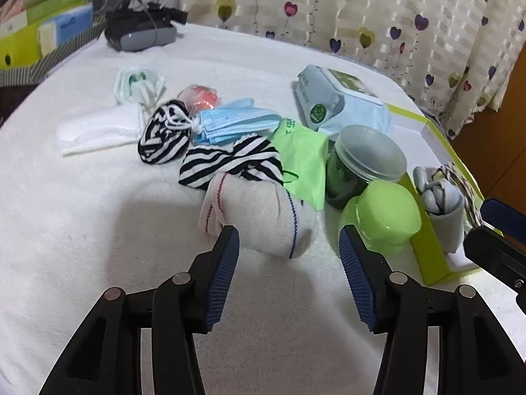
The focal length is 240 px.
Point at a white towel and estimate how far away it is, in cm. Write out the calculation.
Location: (273, 223)
Edge pixels: (205, 198), (317, 231)
Apparent span = sqrt((317 - 205)**2 + (231 - 198)**2) = 117 px
Physical span ~ 7.9 cm
Distance from the camera = focal length * physical span / apparent span = 240 * 7.9 / 117 = 16.2 cm
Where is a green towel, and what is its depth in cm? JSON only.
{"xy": [302, 147], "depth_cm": 23.0}
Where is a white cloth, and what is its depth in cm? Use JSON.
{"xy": [117, 126], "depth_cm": 19.4}
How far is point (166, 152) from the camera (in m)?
0.195
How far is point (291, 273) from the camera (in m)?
0.169
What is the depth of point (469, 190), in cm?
24.4
